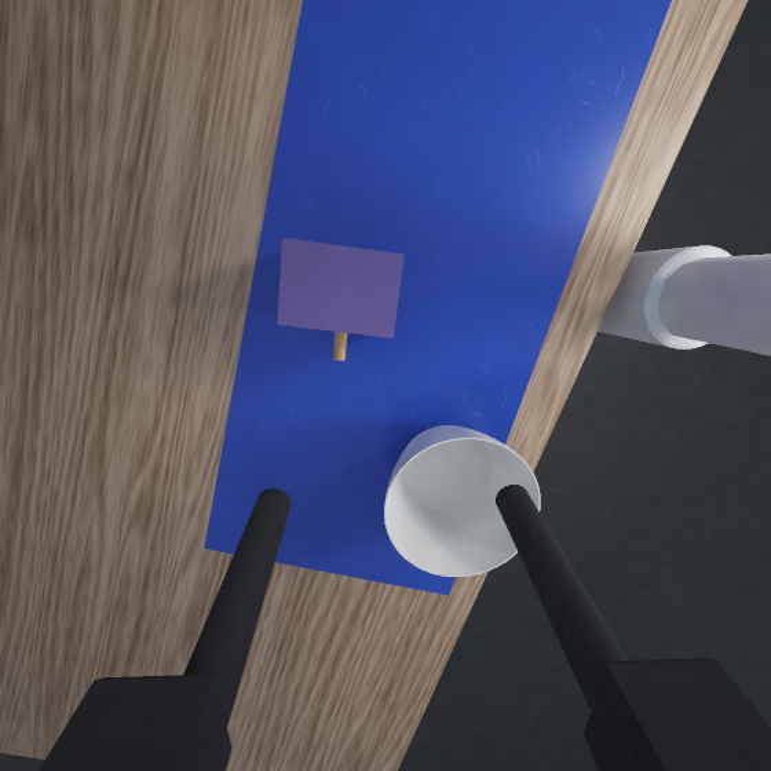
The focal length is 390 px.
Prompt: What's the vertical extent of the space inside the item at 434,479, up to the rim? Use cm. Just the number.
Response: 7.1

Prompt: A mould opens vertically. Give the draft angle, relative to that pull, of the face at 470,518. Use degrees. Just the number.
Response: 17

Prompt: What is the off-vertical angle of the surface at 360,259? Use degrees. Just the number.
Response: 90

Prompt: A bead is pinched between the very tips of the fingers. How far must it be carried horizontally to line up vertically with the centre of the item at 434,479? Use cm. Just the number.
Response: 13.1

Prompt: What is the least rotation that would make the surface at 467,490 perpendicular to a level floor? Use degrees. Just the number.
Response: 90

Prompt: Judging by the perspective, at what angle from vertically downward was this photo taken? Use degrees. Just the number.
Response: 15

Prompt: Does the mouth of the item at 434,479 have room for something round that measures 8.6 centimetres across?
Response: Yes

